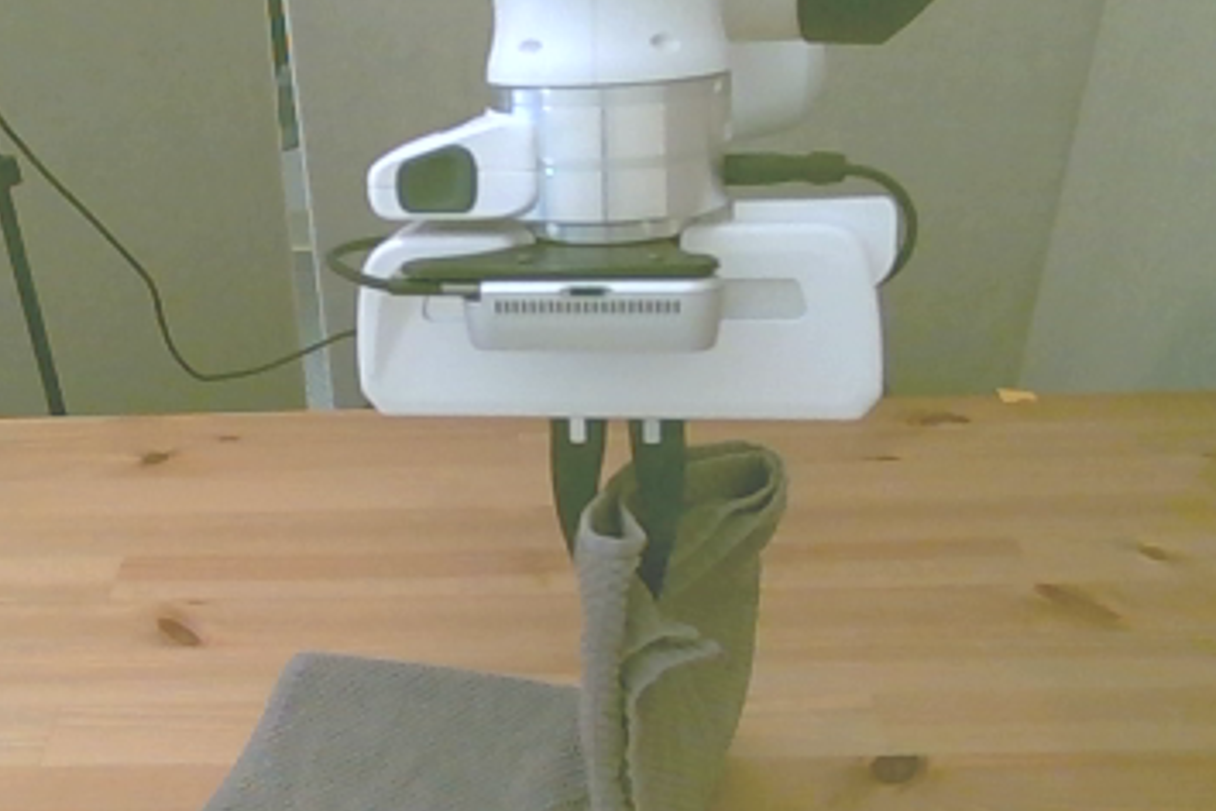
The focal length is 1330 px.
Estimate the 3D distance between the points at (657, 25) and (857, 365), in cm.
14.0
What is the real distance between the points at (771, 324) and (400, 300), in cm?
14.0
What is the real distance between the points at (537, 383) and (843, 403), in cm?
11.4
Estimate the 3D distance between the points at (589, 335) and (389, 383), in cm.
8.2
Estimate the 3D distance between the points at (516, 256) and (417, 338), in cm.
5.2
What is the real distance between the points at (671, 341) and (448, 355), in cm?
8.6
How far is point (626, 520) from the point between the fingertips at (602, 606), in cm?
4.7
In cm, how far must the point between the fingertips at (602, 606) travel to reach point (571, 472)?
6.6
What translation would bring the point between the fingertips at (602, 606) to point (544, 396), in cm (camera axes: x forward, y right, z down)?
-4.8, -2.8, -8.5
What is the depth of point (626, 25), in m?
0.44
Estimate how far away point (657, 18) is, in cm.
43.8
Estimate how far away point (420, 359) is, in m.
0.52
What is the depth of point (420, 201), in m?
0.48
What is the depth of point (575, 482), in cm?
53.2
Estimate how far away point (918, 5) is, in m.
0.51
